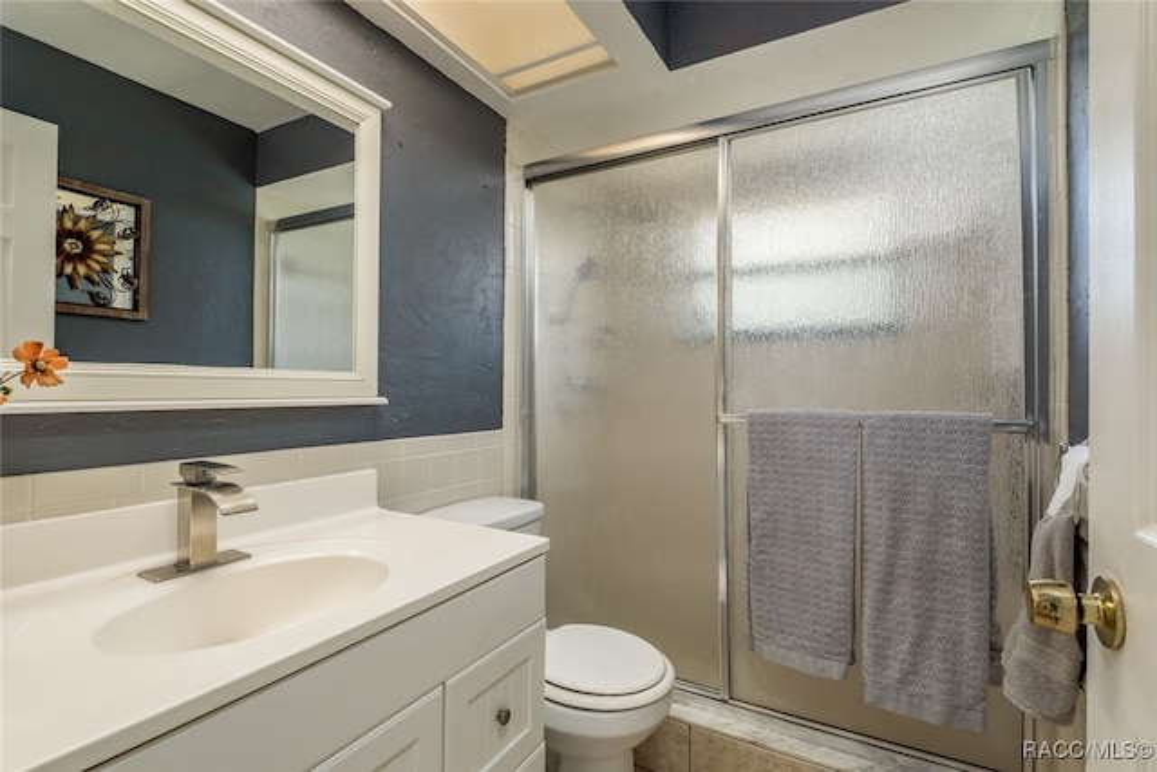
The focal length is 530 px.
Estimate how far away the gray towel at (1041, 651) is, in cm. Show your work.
Edges: (1042, 517), (1041, 721)
Real size: about 35.9 cm
Apparent size = sqrt((1042 - 1041)^2 + (721 - 517)^2) = 204 px
Depth = focal length * real size / apparent size = 530 * 35.9 / 204 = 93.3 cm
